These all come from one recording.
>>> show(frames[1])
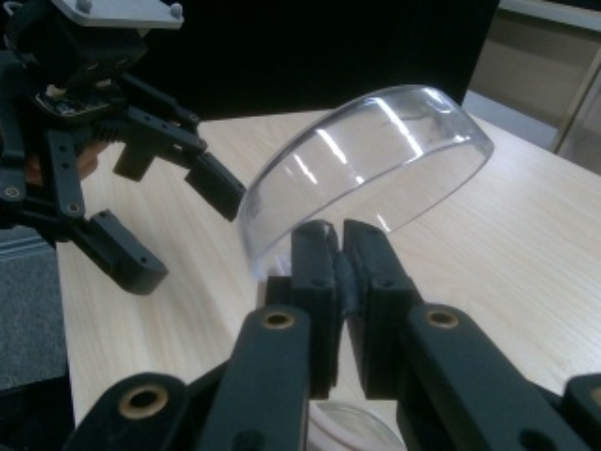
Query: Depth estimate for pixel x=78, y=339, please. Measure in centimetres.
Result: 23.5
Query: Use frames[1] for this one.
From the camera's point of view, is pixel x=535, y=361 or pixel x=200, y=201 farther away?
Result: pixel x=200, y=201
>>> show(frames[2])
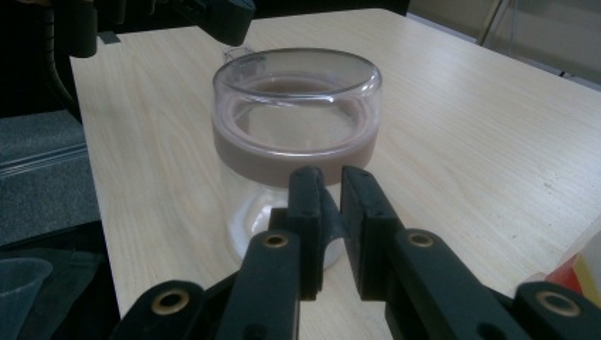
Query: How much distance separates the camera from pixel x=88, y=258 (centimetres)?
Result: 25.3
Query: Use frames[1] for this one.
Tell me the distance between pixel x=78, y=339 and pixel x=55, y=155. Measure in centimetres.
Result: 11.4
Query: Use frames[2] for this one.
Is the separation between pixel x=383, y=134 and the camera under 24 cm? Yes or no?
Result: no
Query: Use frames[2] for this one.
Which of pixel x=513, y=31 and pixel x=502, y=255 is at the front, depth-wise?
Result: pixel x=502, y=255
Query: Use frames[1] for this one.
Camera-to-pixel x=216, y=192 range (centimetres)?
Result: 24.8
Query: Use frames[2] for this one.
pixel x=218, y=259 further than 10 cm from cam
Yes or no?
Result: yes
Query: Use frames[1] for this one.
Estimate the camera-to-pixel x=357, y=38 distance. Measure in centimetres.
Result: 97.5
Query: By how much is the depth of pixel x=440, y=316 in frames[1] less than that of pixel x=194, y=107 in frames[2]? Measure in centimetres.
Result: 23.8
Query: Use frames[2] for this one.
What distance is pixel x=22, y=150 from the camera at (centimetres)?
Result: 112.1
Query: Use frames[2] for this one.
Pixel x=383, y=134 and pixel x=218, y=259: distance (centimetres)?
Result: 19.4
